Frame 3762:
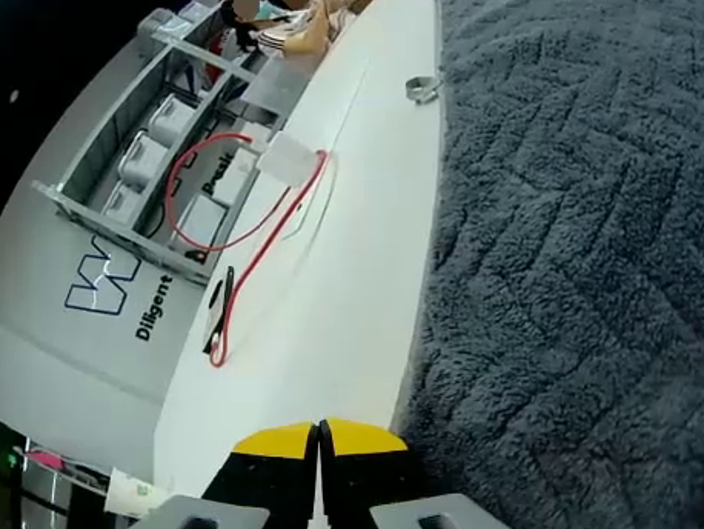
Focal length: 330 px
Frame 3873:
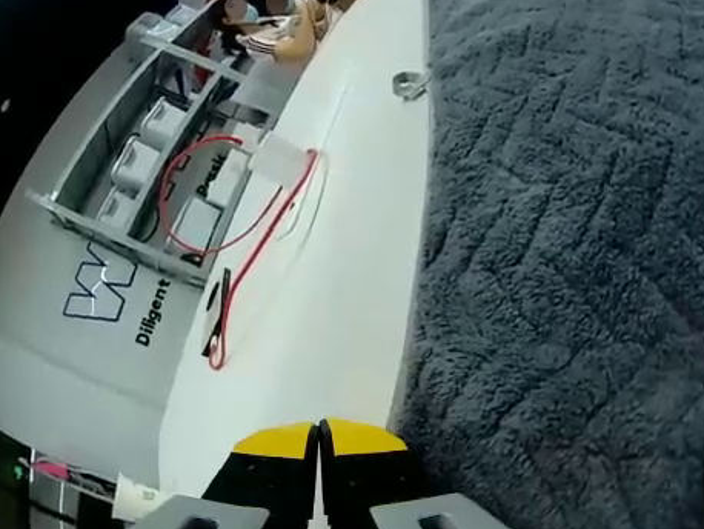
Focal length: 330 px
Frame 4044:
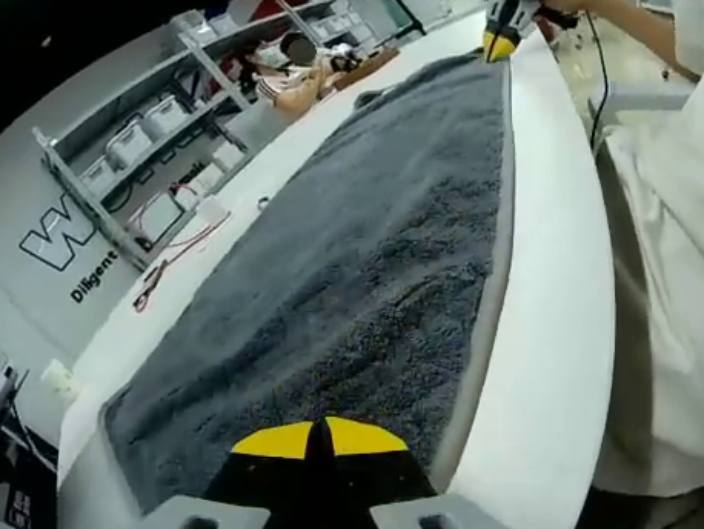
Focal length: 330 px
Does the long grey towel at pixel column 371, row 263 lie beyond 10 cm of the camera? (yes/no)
Yes.
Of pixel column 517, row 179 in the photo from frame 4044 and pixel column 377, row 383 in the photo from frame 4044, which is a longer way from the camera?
Pixel column 517, row 179 in the photo from frame 4044.
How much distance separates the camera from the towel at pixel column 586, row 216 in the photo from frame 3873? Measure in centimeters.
~6.8 cm.
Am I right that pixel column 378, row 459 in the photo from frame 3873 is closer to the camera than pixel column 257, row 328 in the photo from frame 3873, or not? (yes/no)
Yes.
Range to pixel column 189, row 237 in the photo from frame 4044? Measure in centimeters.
~77.3 cm.
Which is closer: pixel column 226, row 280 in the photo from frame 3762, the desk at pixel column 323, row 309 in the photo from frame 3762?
The desk at pixel column 323, row 309 in the photo from frame 3762.
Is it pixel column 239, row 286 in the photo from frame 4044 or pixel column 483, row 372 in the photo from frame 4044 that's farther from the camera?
Pixel column 239, row 286 in the photo from frame 4044.
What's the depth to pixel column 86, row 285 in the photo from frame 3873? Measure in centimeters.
~179.6 cm.
